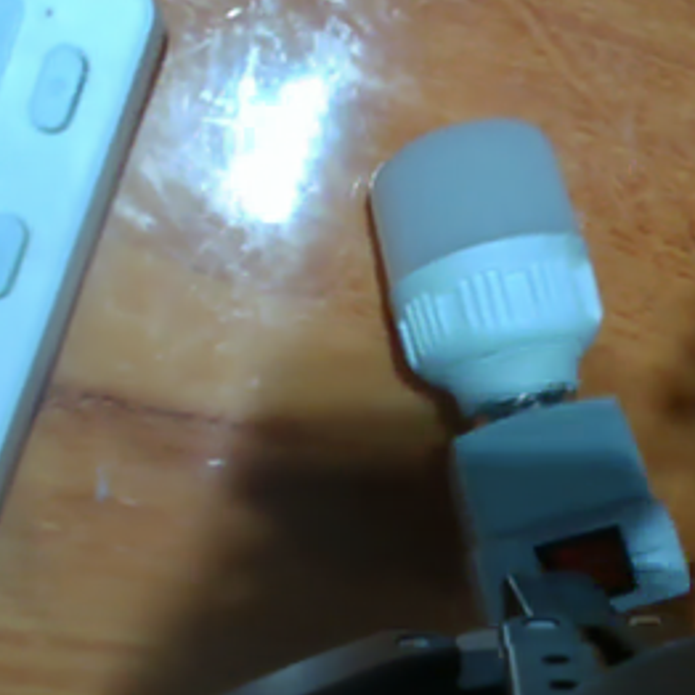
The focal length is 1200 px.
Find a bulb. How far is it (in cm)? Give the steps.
Position in the image: (484, 253)
Edge pixels: (451, 129), (522, 404)
Span in the image = √((522 - 451)² + (404 - 129)²) = 284 px
Real span ≈ 6.6 cm
Distance = focal length · real span / span in the image = 1200 · 6.6 / 284 = 27.9 cm
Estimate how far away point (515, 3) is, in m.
0.321
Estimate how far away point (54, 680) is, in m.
0.321
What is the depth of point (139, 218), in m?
0.317
